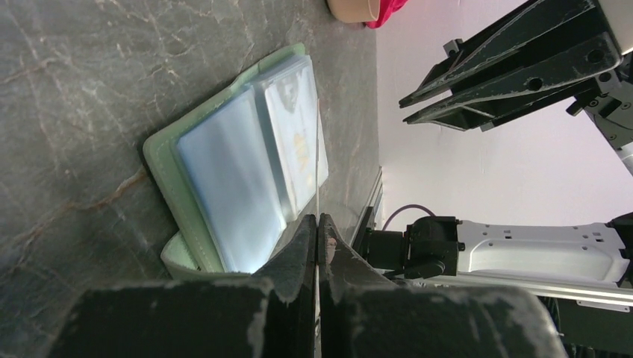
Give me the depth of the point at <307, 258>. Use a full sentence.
The point at <307, 258> sits 9.2 cm from the camera.
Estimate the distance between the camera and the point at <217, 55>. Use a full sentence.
From the lens, the point at <217, 55> is about 15.6 cm away.
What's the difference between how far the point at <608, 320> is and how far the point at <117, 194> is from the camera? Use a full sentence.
Behind the point at <117, 194>, at a greater camera distance, sits the point at <608, 320>, by 76.6 cm.
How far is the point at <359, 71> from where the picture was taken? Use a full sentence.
In this image, the depth of the point at <359, 71> is roughly 49.9 cm.
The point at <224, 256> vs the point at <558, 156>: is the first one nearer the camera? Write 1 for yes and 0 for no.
1
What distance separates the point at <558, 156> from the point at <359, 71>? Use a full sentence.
The vector from the point at <558, 156> to the point at <359, 71> has a length of 49.3 cm.
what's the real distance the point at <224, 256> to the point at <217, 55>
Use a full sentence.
Between the point at <224, 256> and the point at <217, 55>, the distance is 9.7 cm.
